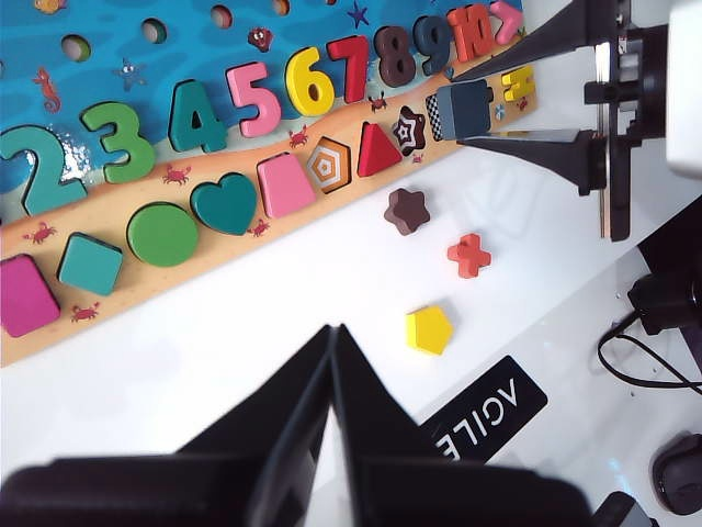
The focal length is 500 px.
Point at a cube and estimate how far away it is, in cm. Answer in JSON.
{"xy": [471, 109], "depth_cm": 28.8}
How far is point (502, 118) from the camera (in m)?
0.410
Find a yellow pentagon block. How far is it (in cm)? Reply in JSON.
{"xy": [429, 328], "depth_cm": 33.1}
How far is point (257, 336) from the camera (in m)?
0.284
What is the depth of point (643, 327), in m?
0.537
